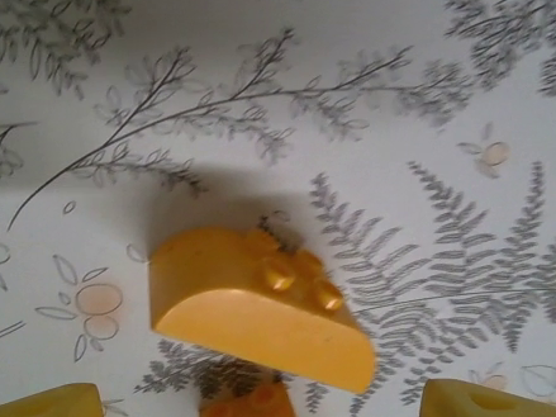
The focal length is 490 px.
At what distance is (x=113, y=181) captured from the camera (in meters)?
0.127

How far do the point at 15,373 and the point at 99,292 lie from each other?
38 millimetres

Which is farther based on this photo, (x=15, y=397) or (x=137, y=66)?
(x=15, y=397)

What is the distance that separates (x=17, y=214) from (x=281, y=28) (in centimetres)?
8.2

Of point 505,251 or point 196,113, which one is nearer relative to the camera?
point 196,113

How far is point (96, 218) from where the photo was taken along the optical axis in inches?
5.12

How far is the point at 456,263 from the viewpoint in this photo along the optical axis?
6.59 inches

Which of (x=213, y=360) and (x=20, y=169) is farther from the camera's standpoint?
(x=213, y=360)

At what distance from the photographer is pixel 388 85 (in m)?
0.136

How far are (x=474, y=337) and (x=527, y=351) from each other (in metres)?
0.028

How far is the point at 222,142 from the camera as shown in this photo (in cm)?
13.0

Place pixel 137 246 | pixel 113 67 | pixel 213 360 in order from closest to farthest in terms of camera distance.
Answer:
pixel 113 67, pixel 137 246, pixel 213 360

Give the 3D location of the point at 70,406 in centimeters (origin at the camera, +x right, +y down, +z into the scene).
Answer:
(-3.4, 3.2, 7.8)

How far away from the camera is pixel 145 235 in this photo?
13.5 centimetres

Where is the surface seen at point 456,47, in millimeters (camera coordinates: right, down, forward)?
(48, -43, 136)

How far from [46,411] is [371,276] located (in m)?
0.109

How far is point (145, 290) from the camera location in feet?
0.468

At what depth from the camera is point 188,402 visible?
0.537 feet

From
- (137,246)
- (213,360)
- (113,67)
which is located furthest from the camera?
(213,360)

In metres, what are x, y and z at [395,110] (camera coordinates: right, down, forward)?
(0.032, -0.027, 0.139)

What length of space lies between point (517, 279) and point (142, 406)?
0.137 meters

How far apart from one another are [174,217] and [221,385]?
6.5cm

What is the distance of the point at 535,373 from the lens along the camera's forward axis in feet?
0.663
